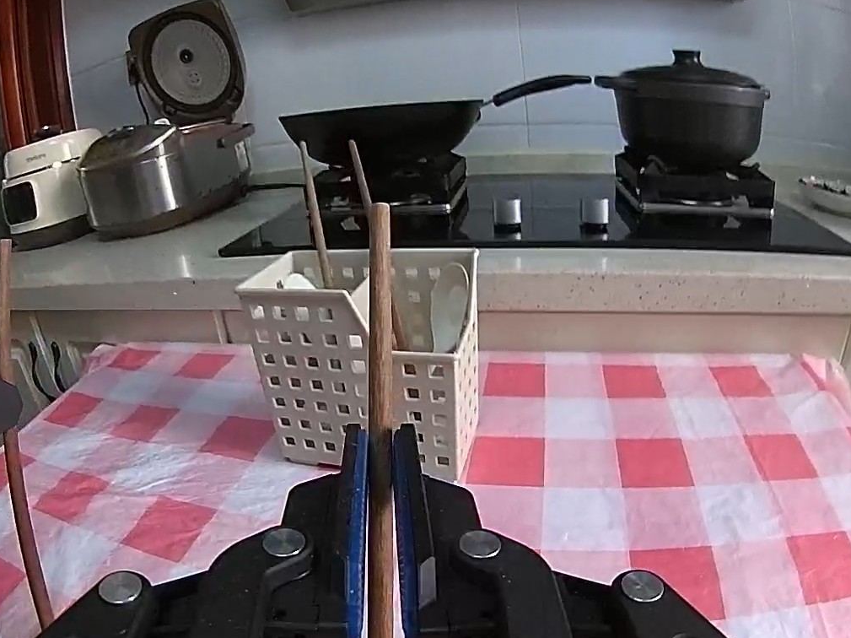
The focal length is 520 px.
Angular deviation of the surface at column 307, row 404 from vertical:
1 deg
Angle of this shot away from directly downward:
66 deg
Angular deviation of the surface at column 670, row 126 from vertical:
12 deg
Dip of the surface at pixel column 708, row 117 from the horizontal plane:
77 deg
